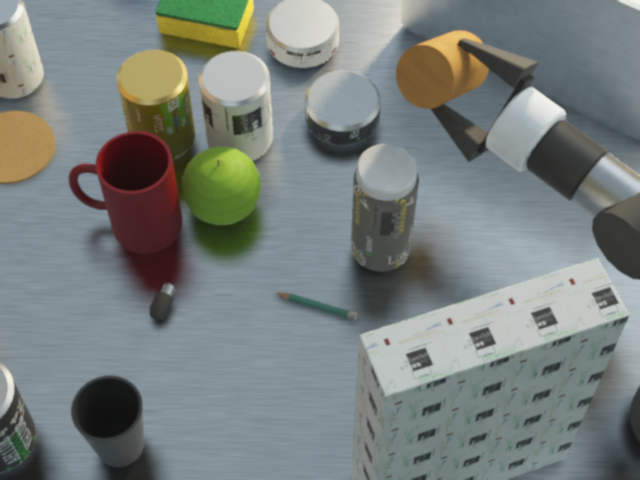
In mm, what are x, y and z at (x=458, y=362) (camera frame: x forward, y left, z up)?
(914, -103, -91)

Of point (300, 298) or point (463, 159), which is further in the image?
point (463, 159)

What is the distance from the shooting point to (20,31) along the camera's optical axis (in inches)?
52.66

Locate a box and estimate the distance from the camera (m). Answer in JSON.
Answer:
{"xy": [485, 380], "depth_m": 0.943}

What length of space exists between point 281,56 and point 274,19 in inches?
1.75

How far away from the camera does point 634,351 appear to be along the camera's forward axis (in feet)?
4.09

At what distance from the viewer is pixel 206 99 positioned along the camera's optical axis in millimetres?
1288

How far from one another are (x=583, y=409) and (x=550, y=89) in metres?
0.45

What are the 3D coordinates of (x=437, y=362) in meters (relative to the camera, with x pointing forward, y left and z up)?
(0.914, -0.087, -0.091)

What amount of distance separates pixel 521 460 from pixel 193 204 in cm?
42.3

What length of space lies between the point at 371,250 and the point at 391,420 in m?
0.34

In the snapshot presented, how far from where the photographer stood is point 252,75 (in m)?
1.29

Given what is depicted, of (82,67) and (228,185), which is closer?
(228,185)

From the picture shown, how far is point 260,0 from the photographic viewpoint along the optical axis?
4.902 feet

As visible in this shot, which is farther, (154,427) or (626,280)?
(626,280)

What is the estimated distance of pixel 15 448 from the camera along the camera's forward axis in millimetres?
1154

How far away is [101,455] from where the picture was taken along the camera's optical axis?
45.46 inches

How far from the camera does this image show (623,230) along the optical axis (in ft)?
3.62
